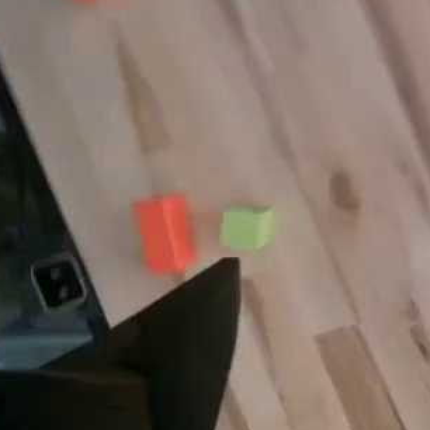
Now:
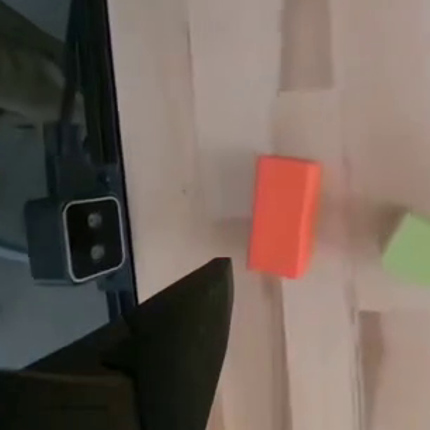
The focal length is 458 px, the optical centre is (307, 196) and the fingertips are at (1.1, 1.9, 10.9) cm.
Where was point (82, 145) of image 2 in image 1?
[38, 230]
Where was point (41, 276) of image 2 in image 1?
[29, 315]
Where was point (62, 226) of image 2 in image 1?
[32, 280]
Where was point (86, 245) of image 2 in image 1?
[53, 288]
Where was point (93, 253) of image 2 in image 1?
[60, 294]
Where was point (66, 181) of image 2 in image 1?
[29, 251]
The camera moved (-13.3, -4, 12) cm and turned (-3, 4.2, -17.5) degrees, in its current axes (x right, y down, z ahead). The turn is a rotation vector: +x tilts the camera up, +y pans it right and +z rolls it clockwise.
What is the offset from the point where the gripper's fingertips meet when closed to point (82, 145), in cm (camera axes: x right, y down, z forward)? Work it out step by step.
Same point in image 1: (38, 230)
Lens distortion: small
Without the rotation = (38, 230) rotated by (3, -4.2, 17.5) degrees = (-3, 116)
Disparity in x = -3 - 82 = -85 px
Pixels from centre = -3 - 307 = -310 px
Depth = (focal length * move right - pixels from centre * move ahead) / disparity = (458 * (-13.3) - (-310) * 12) / (-85) = (-6091.4 - (-3720)) / (-85) = -2371.4 / (-85) = 27.9 cm
Right of the camera ≈ -13.9 cm
Down from the camera ≈ -3.1 cm
From the fingertips = (right, down, depth) - fingertips = (-13.9, -3.1, 27.9) - (1.1, 1.9, 10.9) = (-15.0, -5.0, 17.0) cm
Between the fingers? no
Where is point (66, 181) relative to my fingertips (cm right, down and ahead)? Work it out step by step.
Same point in image 1: (29, 251)
Lens distortion: small
Without the rotation = (29, 251) rotated by (3, -4.2, 17.5) degrees = (-19, 134)
Disparity in x = -19 - 66 = -85 px
Pixels from centre = -19 - 307 = -326 px
Depth = (focal length * move right - pixels from centre * move ahead) / disparity = (458 * (-13.3) - (-326) * 12) / (-85) = (-6091.4 - (-3912)) / (-85) = -2179.4 / (-85) = 25.6 cm
Right of the camera = (x - centre x) * depth / focal length = (66 - 307) * 25.6 / 458 = -13.5 cm
Down from the camera = (y - centre y) * depth / focal length = (181 - 196) * 25.6 / 458 = -0.8 cm
From the fingertips = (right, down, depth) - fingertips = (-13.5, -0.8, 25.6) - (1.1, 1.9, 10.9) = (-14.6, -2.7, 14.7) cm
Between the fingers? no
